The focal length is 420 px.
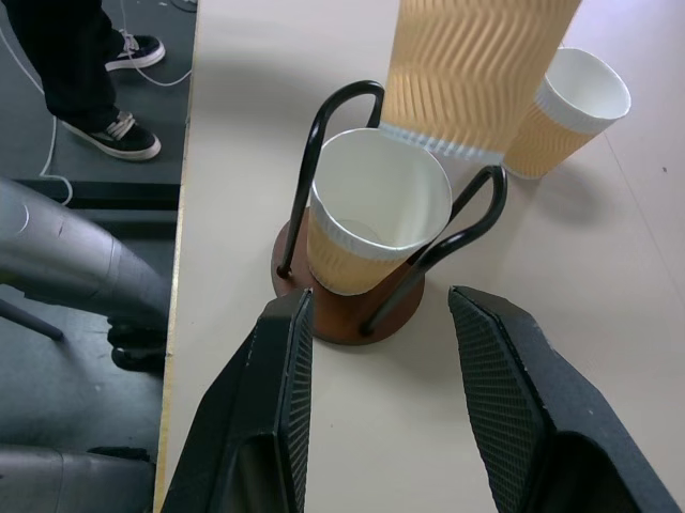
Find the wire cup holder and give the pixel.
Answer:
(348, 305)

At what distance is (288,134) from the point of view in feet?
1.120

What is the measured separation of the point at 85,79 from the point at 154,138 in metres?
0.231

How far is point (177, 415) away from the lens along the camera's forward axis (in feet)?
0.782

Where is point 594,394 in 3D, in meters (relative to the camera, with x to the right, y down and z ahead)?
(0.039, 0.021, 0.062)

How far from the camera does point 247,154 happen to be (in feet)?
1.064

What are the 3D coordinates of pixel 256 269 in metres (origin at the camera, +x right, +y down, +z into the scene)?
(-0.055, 0.009, 0.285)

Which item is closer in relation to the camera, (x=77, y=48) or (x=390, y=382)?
(x=390, y=382)

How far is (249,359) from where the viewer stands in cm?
7.0

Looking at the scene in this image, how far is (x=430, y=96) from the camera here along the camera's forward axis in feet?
0.485

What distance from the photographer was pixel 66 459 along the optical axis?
432 mm

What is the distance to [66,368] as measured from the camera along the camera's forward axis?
0.952 metres

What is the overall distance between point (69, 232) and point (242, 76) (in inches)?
9.70

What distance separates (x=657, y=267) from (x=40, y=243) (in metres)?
0.572

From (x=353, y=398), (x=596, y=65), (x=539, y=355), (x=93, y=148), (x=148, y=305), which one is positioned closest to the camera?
(x=539, y=355)

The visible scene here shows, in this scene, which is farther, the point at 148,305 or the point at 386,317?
the point at 148,305

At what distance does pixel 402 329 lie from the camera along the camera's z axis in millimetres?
286

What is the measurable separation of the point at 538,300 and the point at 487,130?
0.217m
